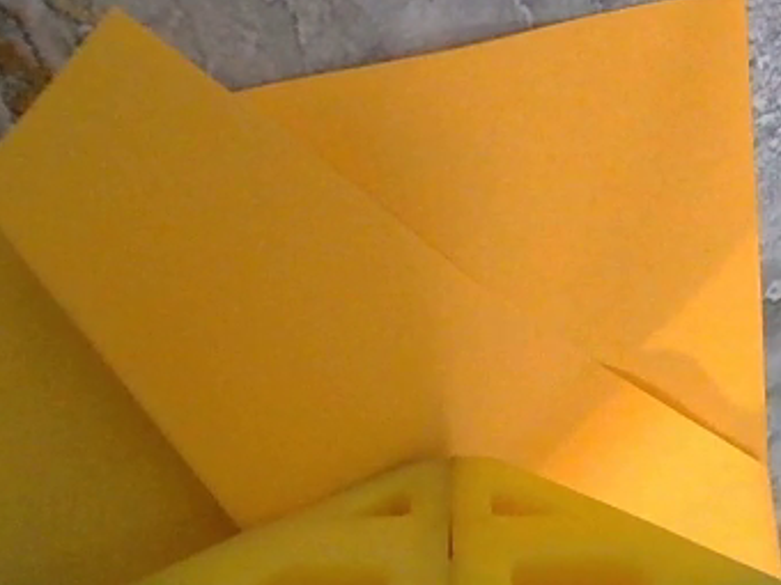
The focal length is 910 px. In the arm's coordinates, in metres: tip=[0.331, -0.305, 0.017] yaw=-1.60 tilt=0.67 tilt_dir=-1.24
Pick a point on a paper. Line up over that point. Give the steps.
Paper: pixel (373, 239)
Spot straight below the gripper: (436, 505)
Gap right in the image: about -0.009 m
Gap up in the image: about 0.031 m
Image right, in the arm's axes = (cos(yaw), sin(yaw)) = (cos(-1.60), sin(-1.60)) = (-0.029, -1.000)
Image up, in the arm's axes = (-sin(yaw), cos(yaw)) = (1.000, -0.029)
Move = gap right * image right + gap up * image up = -0.009 * (-0.029, -1.000) + 0.031 * (1.000, -0.029) = (0.031, 0.008) m
Goal = tip + move = (0.331, -0.305) + (0.031, 0.008) = (0.362, -0.297) m
Length of the move = sqrt(0.031^2 + 0.008^2) = 0.032 m
Lined up before the move (within 0.02 m)? 0.032 >= 0.02, so no
